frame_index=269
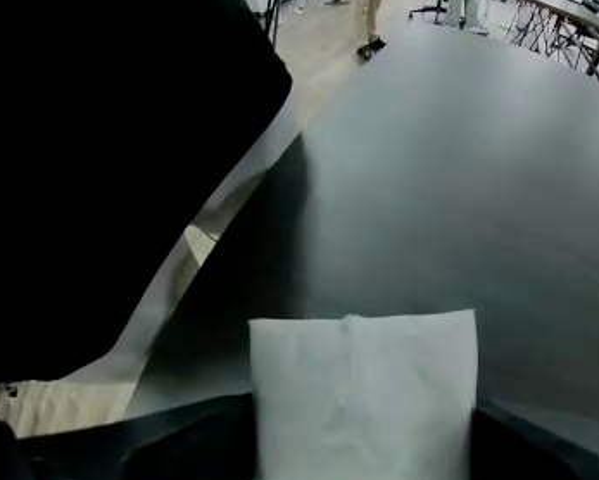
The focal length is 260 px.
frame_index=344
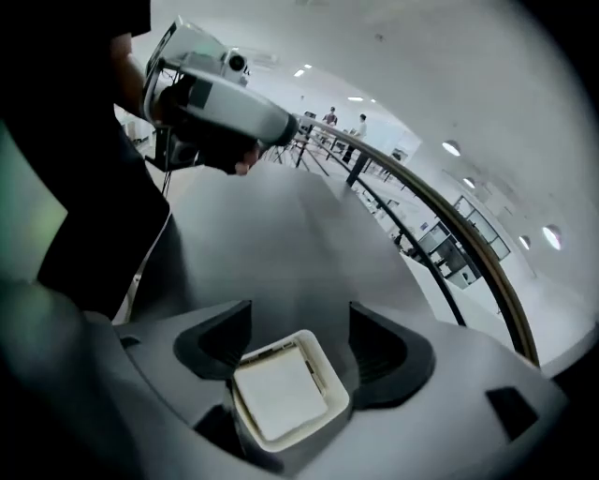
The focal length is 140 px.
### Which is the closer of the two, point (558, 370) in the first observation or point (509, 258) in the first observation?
Point (558, 370) in the first observation

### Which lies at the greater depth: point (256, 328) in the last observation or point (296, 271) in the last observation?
Point (296, 271) in the last observation

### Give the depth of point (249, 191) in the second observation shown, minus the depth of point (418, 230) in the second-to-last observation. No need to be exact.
32 cm

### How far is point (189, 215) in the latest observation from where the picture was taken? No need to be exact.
33 cm

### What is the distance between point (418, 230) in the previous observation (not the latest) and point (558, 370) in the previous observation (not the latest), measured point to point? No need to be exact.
14 cm

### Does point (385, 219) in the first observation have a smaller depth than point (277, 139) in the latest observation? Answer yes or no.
No

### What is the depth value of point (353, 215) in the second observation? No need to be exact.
64 cm

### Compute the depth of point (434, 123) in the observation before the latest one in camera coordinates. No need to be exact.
25 cm

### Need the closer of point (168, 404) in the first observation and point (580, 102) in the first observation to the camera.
Point (168, 404) in the first observation

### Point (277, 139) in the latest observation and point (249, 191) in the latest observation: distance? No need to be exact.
45 cm

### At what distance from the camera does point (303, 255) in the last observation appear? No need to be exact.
38 cm

